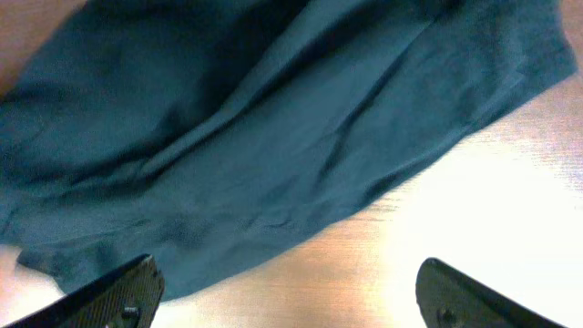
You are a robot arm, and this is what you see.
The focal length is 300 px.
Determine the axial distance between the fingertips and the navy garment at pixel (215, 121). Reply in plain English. 16.0 cm along the approach axis.
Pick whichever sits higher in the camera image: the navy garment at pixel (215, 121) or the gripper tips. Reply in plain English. The navy garment at pixel (215, 121) is higher in the camera image.
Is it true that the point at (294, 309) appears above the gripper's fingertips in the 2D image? No.
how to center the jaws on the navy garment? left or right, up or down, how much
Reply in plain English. Move 6.1 cm left and 0.2 cm up.
